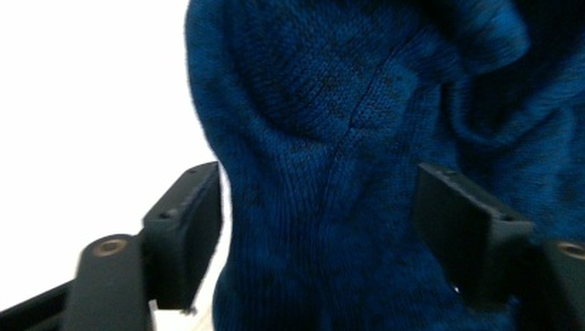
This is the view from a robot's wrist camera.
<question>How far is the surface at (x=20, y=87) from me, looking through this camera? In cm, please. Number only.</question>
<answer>16.3</answer>
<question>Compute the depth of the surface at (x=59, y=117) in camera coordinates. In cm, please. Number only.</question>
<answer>16.0</answer>
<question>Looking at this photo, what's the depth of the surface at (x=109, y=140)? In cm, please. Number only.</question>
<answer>15.7</answer>
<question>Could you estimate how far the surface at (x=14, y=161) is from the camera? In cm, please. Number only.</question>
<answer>15.9</answer>
